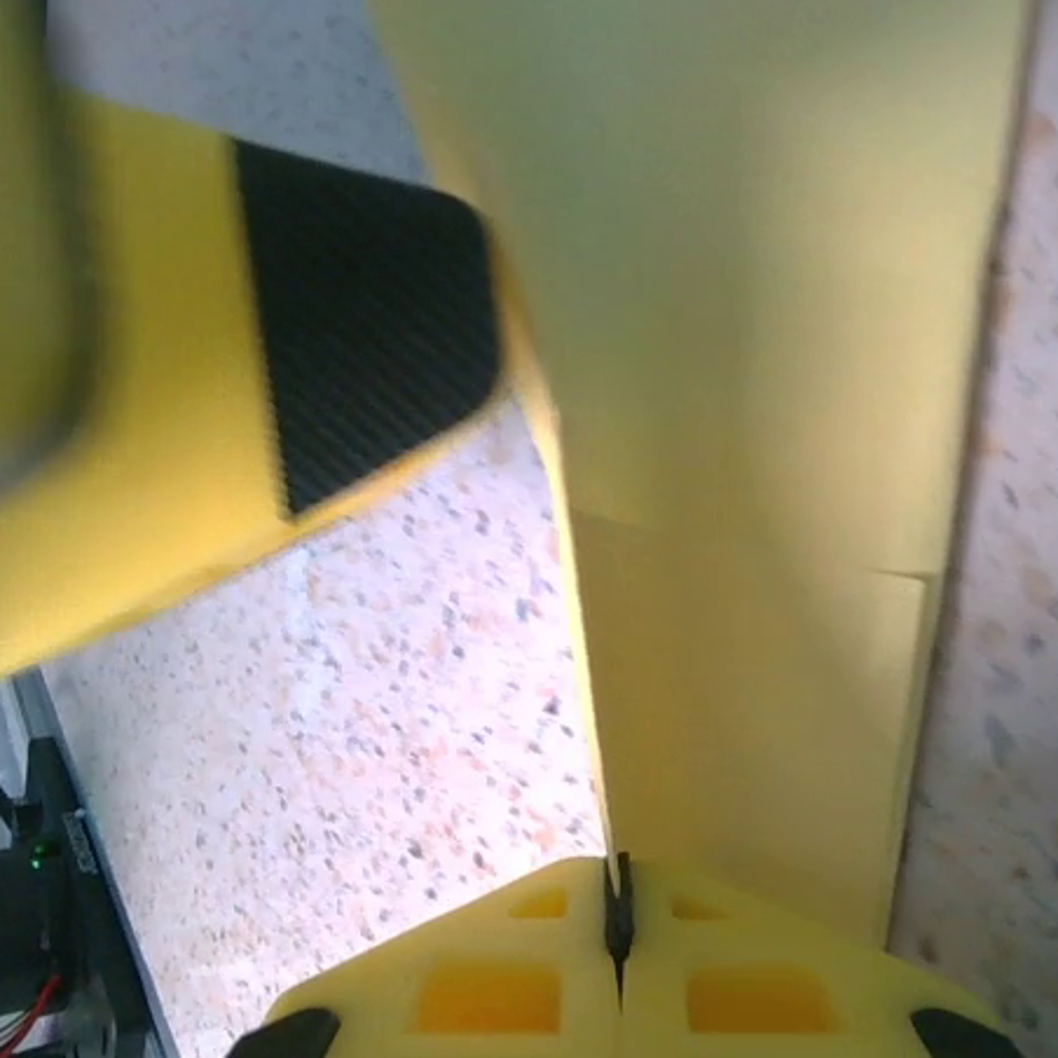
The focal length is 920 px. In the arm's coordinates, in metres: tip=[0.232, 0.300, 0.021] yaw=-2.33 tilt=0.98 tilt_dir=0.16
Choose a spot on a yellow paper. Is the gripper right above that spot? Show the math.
Yellow paper: pixel (747, 422)
Spot straight below the gripper: (710, 889)
Error right in the picture ≈ 0.008 m
Error up in the picture ≈ 0.050 m
Picture right, in the arm's axes = (cos(yaw), sin(yaw)) = (cos(-2.33), sin(-2.33)) = (-0.688, -0.725)
Picture up, in the arm's axes = (-sin(yaw), cos(yaw)) = (0.725, -0.688)
Move = error right × picture right + error up × picture up = 0.008 × (-0.688, -0.725) + 0.050 × (0.725, -0.688) = (0.031, -0.040) m
New position = tip + move = (0.232, 0.300) + (0.031, -0.040) = (0.263, 0.260) m
Length of the move = √(0.031² + (-0.040)²) = 0.051 m
Lined up (within 0.02 m)? 0.051 ≥ 0.02, so no
